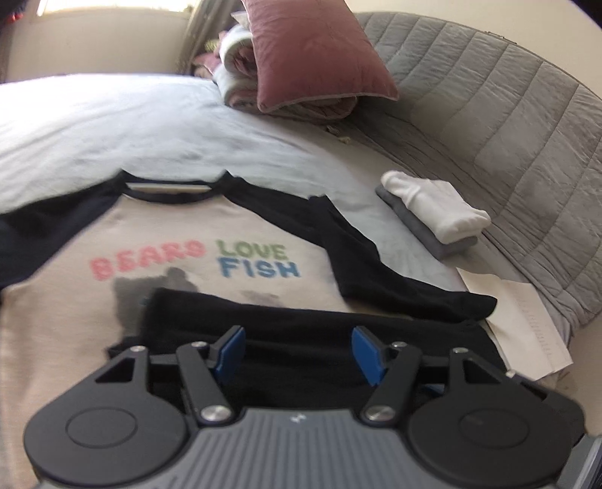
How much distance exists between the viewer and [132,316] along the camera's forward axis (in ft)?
0.586

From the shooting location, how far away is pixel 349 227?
0.341m

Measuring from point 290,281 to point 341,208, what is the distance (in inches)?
9.04

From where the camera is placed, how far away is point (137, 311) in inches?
7.20

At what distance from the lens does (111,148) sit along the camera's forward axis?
355 mm

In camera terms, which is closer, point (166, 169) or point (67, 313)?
point (67, 313)

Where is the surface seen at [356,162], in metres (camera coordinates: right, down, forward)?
(0.148, -0.261, 0.673)

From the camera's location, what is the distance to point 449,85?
68.1cm

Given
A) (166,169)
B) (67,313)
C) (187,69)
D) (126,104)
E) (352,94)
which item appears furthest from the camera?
(187,69)

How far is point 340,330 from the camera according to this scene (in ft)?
0.666

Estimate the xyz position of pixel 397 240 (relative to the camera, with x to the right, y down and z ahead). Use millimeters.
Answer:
(161, -39, 439)

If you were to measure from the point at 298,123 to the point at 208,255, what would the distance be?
0.739 meters

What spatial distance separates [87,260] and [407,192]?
19.05 inches

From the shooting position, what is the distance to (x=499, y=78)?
554 mm

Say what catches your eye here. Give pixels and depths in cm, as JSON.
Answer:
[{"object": "cream shirt", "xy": [68, 339], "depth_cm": 14.1}, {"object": "grey quilted headboard", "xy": [508, 132], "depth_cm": 55.2}, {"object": "pink pillow", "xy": [312, 56], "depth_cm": 60.7}]

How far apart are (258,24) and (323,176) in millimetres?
605

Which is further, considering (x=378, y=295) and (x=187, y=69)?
(x=187, y=69)

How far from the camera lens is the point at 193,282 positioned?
0.224m
